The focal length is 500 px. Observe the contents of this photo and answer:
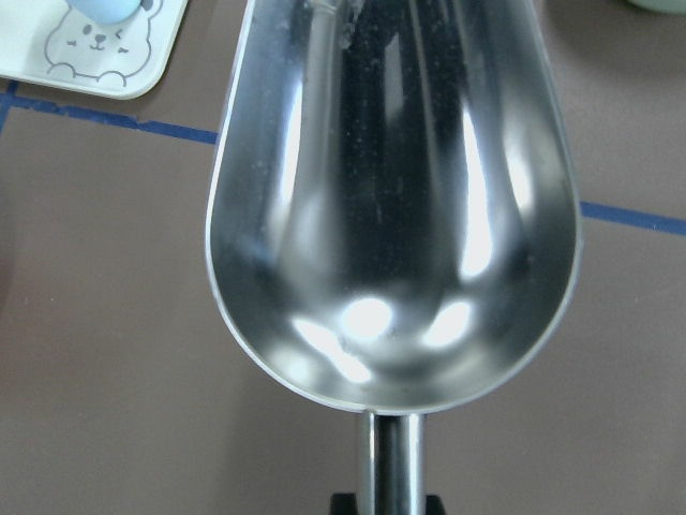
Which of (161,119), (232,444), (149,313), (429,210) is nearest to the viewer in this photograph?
(429,210)

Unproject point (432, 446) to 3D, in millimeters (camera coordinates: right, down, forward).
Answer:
(55, 120, 312)

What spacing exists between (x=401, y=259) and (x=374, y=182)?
28mm

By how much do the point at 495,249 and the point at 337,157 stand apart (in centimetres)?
6.3

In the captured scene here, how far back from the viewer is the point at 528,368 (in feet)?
1.017

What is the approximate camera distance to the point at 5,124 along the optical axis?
412mm

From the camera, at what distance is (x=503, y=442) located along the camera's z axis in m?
0.305

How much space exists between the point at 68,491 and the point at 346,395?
1.005 feet

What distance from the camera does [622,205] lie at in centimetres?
31.8

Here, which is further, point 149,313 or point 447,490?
point 149,313

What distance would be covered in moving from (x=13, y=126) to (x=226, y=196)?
0.347m

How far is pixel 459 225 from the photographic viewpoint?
0.551 feet

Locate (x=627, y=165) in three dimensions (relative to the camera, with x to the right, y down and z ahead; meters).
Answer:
(0.184, -0.058, 0.321)

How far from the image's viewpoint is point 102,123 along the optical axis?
0.396 m

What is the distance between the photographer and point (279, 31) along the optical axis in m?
0.177

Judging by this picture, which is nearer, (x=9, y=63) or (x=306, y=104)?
(x=306, y=104)

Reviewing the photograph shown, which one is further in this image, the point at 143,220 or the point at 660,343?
the point at 143,220

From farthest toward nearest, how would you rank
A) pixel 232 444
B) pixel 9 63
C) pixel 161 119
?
pixel 9 63 > pixel 161 119 > pixel 232 444

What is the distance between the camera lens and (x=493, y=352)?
6.11 inches

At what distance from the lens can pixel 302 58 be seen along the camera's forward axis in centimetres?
17.7

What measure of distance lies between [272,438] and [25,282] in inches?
9.02

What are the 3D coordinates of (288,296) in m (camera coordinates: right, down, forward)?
(-0.019, 0.014, 0.168)

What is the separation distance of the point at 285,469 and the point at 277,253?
8.28 inches
